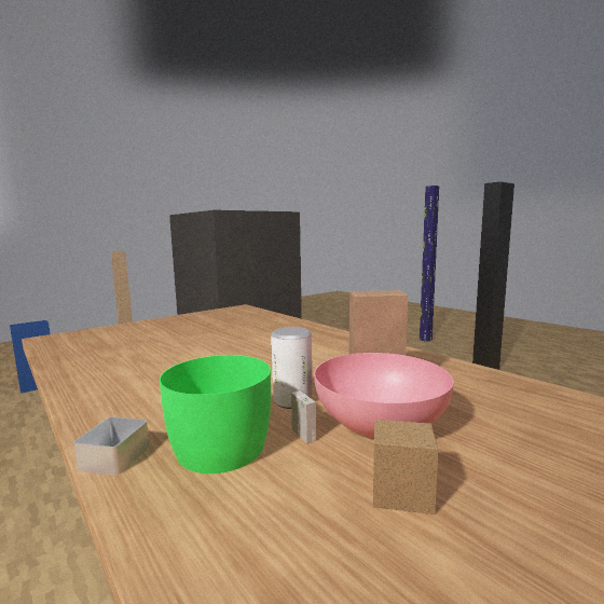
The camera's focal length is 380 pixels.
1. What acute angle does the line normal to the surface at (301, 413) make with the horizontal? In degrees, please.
0
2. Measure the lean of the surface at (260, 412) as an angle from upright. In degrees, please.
3
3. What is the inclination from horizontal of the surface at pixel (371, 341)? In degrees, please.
90
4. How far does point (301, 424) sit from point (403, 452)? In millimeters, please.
179
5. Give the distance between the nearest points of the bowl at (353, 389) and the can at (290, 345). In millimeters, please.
22
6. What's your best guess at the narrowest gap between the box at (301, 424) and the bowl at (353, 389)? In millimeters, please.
14
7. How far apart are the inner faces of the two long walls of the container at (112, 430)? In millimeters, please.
56
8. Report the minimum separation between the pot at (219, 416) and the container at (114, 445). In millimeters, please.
32
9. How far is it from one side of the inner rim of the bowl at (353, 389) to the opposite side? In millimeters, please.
194
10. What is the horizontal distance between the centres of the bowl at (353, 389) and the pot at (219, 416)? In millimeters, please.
234
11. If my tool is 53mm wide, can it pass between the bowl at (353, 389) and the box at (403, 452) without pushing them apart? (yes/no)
No
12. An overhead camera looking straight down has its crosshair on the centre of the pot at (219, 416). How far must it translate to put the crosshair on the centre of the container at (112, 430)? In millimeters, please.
134
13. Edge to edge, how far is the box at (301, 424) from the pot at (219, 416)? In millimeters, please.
35
